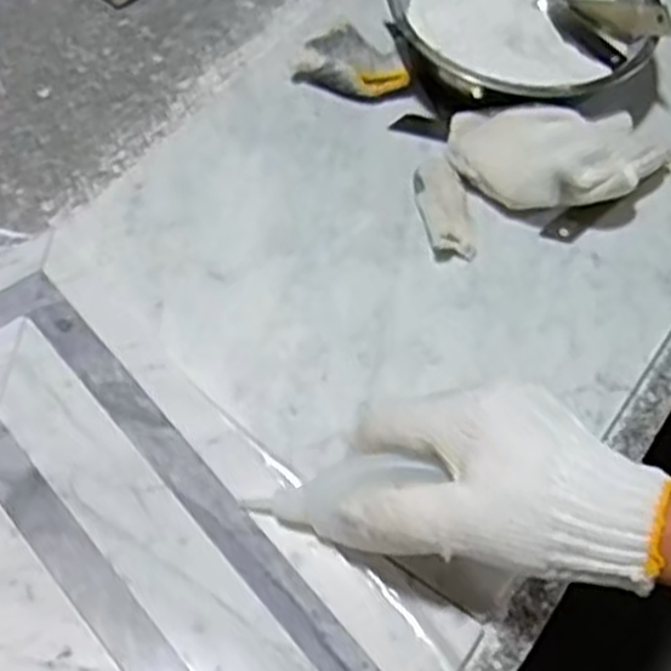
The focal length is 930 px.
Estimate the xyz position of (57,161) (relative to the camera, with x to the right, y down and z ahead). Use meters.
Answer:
(-0.164, -0.102, 0.565)

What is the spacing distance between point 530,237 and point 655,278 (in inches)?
2.92

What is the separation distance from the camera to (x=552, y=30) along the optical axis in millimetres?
594

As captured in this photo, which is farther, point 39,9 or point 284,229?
point 39,9

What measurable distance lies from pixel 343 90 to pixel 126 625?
34.5 centimetres

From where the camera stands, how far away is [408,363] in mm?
485

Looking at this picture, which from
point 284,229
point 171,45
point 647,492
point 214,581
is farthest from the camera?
point 171,45

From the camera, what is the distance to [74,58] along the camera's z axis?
0.62 metres

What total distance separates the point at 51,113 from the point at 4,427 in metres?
0.23

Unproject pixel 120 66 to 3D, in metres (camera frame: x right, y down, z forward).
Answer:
(-0.137, -0.173, 0.613)

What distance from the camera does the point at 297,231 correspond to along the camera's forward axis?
528 millimetres

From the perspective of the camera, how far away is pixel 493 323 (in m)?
0.50

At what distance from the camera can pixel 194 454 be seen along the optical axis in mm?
439

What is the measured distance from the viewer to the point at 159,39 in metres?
0.63

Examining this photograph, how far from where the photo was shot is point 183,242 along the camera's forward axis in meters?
0.52

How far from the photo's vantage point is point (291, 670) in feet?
1.26

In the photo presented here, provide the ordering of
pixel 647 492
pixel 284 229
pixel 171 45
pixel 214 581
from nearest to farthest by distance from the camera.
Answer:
pixel 647 492, pixel 214 581, pixel 284 229, pixel 171 45

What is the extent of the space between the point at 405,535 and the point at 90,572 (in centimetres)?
14.2

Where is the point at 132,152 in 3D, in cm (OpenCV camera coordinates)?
(-12.1, -10.9, 56.7)

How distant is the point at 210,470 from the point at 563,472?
166 mm

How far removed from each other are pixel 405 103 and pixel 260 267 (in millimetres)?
158

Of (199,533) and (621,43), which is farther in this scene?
(621,43)

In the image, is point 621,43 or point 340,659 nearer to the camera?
point 340,659
